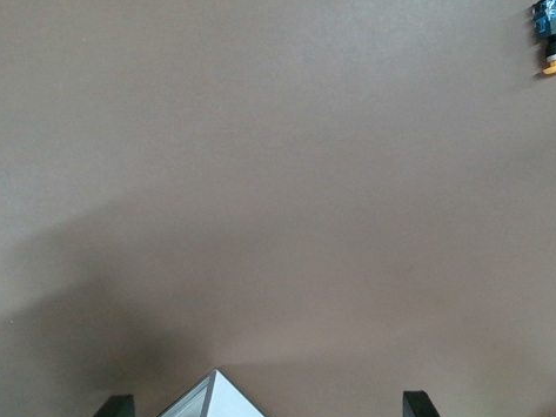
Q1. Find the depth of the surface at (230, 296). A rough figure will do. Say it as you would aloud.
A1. five hundred fifty-two millimetres

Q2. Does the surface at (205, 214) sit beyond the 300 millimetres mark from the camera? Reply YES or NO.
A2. YES

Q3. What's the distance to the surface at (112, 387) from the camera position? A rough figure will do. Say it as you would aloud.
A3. five hundred seventy-one millimetres

